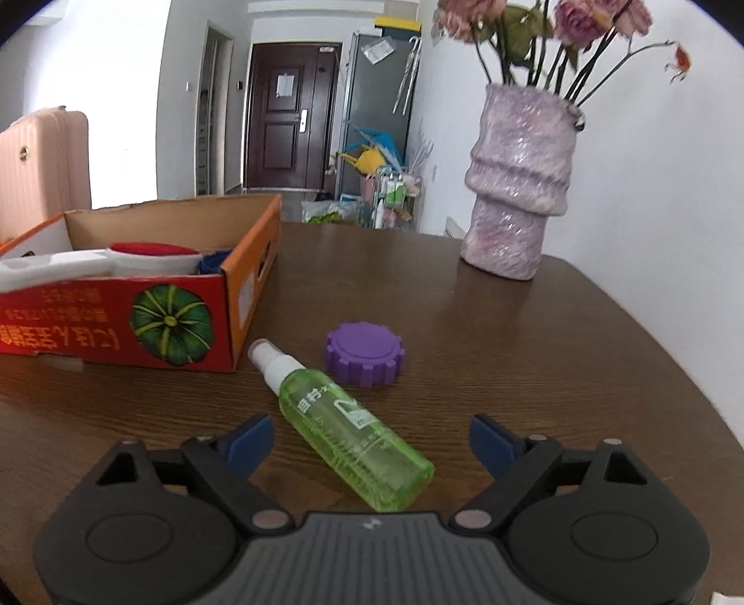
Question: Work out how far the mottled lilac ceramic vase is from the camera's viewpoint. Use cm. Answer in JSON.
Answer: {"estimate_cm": 33.9}

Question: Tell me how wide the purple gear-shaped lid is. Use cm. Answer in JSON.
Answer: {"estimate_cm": 5.1}

